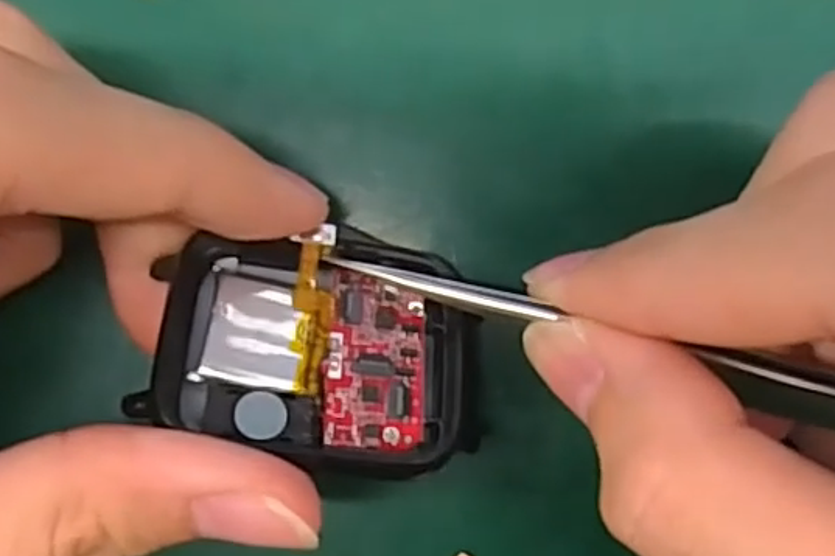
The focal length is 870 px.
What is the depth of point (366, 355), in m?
0.127
